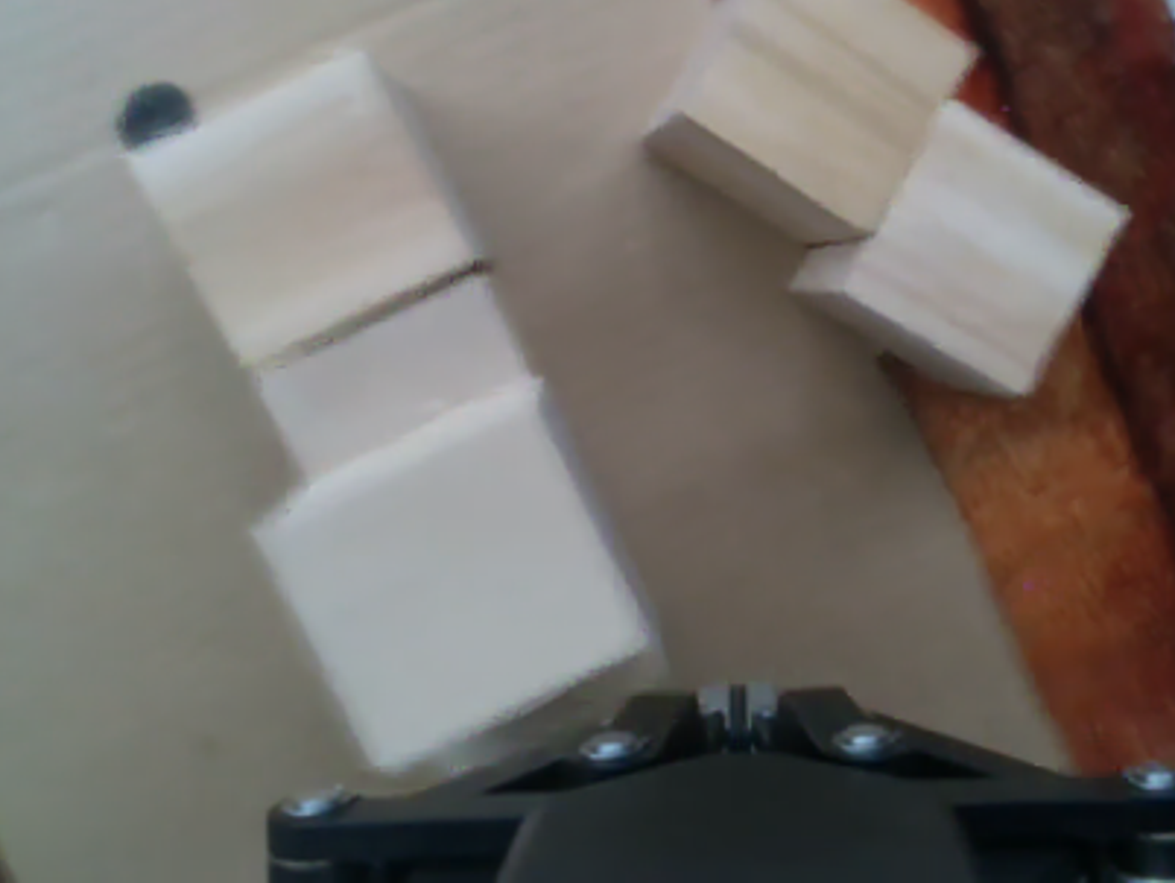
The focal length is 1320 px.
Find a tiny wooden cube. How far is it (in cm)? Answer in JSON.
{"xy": [296, 194], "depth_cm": 31.9}
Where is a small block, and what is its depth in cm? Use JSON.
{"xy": [822, 74], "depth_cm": 34.0}
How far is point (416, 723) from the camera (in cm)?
27.6
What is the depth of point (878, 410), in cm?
41.1
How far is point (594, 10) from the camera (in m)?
0.39
